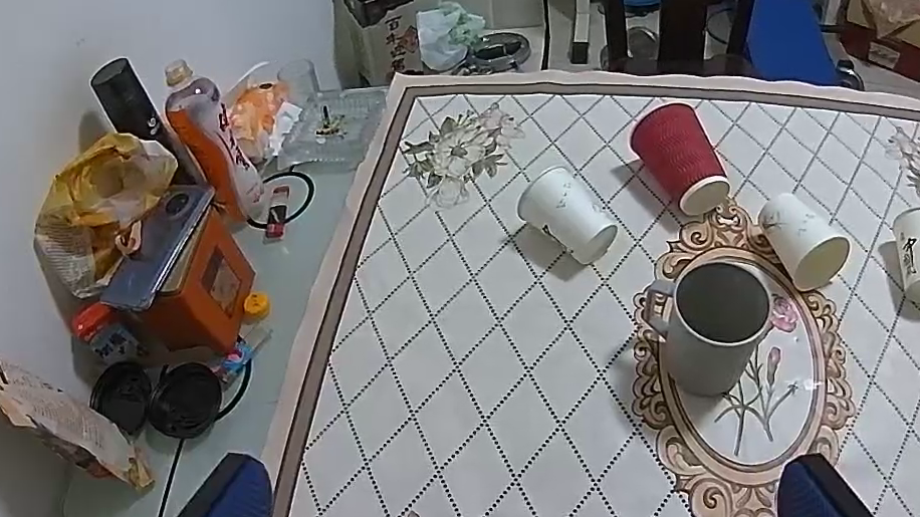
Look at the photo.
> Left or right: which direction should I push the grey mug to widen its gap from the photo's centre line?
Right.
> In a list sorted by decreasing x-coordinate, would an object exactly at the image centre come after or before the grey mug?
After.
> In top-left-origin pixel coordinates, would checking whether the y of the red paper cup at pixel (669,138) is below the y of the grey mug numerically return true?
Yes.
